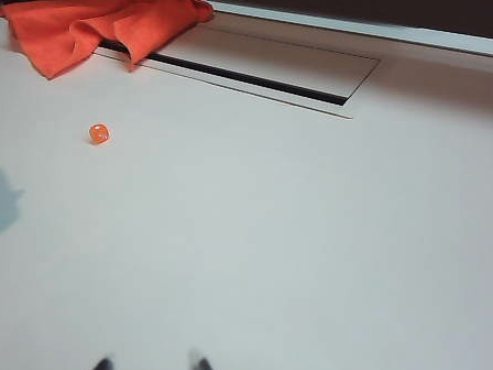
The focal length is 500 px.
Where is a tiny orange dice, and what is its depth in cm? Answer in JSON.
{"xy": [98, 131], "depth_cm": 41.4}
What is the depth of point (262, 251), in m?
0.310
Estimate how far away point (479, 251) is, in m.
0.293
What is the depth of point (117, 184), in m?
0.374
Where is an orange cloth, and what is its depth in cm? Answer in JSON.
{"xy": [58, 33], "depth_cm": 58.1}
